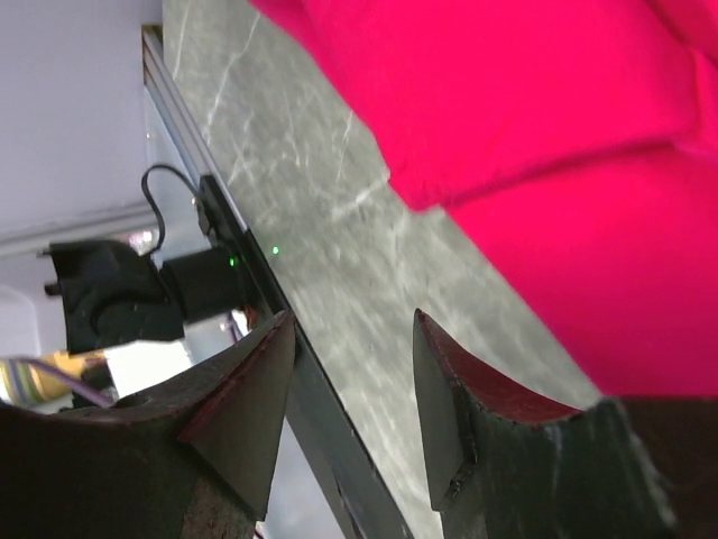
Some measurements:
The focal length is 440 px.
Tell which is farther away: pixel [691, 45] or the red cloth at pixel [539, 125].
the red cloth at pixel [539, 125]

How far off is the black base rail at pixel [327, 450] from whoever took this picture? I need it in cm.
about 36.8cm

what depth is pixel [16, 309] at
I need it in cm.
about 28.4cm

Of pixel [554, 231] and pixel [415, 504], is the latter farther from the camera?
yes

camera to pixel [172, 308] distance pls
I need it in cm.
about 34.4cm

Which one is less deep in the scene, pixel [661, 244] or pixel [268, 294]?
pixel [661, 244]

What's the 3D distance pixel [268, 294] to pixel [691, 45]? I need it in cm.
about 32.7cm

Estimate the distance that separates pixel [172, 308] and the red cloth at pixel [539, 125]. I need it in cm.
about 30.9cm

